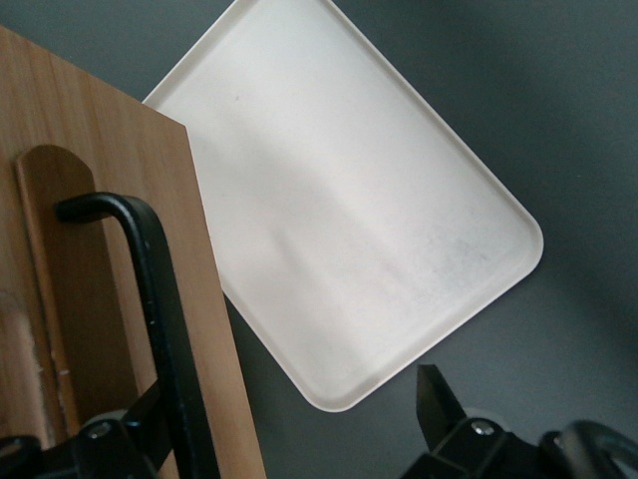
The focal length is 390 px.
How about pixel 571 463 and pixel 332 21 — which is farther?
pixel 332 21

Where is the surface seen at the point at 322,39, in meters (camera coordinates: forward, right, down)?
(0.376, -0.001, -0.197)

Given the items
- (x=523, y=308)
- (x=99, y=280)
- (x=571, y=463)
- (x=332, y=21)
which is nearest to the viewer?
(x=571, y=463)

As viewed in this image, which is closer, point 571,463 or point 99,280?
point 571,463

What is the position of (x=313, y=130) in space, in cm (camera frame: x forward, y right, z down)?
(38.2, -1.0, -10.9)

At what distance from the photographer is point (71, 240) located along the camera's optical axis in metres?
0.14

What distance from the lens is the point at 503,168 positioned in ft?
1.13

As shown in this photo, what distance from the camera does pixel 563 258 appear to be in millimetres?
335

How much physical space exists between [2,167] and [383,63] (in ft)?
1.04

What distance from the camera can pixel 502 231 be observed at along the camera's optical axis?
1.134 feet

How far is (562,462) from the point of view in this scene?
0.274 ft

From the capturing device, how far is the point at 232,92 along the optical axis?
40.0 cm

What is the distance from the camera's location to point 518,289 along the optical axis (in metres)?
0.34

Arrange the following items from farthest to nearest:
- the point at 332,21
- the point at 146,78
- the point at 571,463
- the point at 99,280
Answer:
the point at 146,78 → the point at 332,21 → the point at 99,280 → the point at 571,463

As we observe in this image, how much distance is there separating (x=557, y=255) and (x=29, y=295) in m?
0.37

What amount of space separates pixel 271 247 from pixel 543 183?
261 millimetres

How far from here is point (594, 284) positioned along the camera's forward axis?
1.084ft

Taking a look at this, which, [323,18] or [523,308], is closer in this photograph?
[523,308]

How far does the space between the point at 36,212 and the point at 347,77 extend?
0.31 meters

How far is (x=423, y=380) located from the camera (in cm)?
13.0

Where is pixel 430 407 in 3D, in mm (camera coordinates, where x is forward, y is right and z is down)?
(119, 33, 52)

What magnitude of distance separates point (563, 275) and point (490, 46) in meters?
0.21

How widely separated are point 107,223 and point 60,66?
7.0cm
